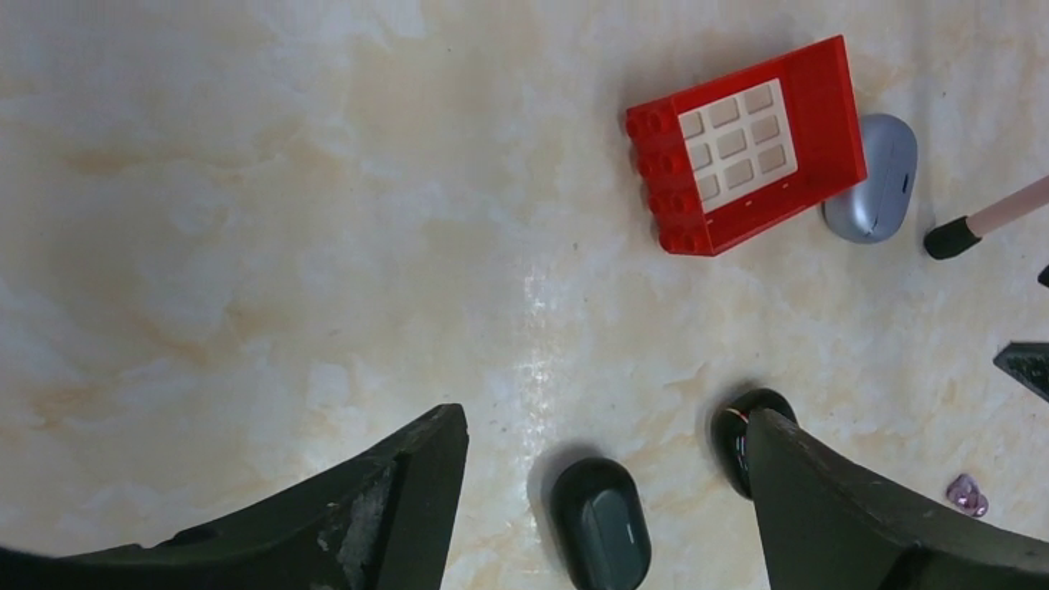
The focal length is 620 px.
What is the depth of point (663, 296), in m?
0.281
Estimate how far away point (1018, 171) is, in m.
0.402
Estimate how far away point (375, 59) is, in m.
0.208
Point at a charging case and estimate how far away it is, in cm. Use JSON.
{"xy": [863, 211], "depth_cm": 30.2}
